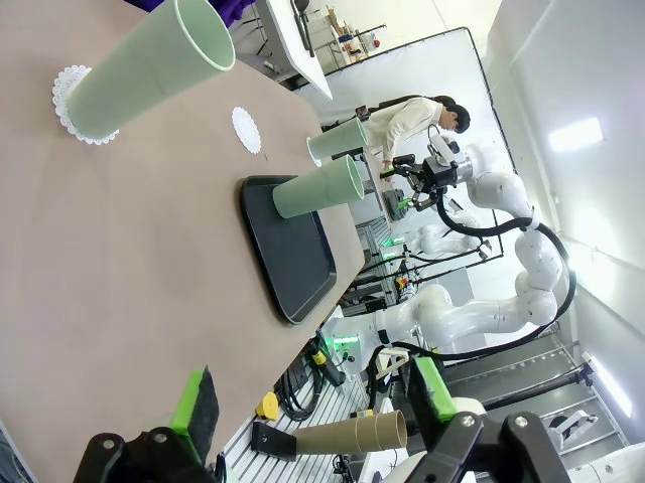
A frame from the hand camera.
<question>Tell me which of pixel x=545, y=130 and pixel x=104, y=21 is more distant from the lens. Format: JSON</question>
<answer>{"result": "pixel x=545, y=130"}</answer>
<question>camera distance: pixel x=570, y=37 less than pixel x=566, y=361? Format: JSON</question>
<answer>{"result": true}</answer>
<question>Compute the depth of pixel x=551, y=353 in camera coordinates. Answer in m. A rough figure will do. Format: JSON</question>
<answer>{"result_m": 4.0}</answer>
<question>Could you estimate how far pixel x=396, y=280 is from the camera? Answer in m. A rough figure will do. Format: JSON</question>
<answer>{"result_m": 2.2}</answer>
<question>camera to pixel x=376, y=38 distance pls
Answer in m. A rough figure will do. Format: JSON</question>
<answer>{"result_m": 4.1}</answer>
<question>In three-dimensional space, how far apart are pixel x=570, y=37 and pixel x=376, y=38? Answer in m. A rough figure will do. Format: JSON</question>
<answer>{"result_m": 2.5}</answer>
